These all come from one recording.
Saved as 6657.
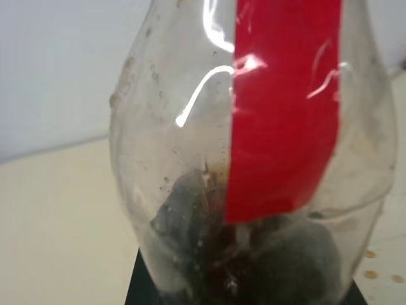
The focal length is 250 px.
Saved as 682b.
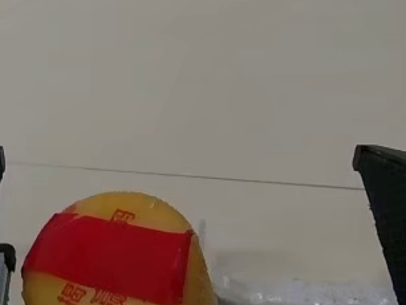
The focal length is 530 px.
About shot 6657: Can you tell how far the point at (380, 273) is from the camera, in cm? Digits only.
19.2
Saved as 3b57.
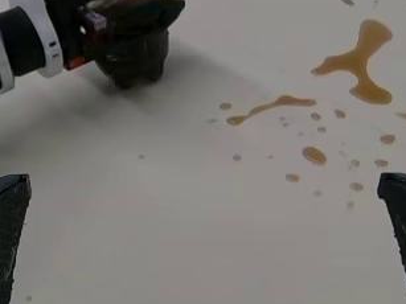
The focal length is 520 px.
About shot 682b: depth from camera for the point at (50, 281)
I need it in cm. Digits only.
8.6
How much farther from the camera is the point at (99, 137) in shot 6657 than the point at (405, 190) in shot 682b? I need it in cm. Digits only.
43.4
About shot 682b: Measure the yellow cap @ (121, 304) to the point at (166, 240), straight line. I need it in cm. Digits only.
1.3
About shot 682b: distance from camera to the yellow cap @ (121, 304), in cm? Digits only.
8.2
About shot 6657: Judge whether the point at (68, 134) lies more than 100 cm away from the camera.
No.
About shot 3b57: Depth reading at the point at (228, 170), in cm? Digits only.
36.0
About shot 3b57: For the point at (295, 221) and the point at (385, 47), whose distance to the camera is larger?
point at (385, 47)
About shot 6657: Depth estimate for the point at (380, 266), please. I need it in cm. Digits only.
19.6
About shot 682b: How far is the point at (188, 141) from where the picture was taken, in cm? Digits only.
35.9
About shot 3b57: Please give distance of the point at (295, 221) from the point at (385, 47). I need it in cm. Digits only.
20.5
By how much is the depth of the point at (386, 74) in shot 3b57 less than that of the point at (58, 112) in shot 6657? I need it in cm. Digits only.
7.0
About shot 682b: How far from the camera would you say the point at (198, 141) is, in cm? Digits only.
35.8
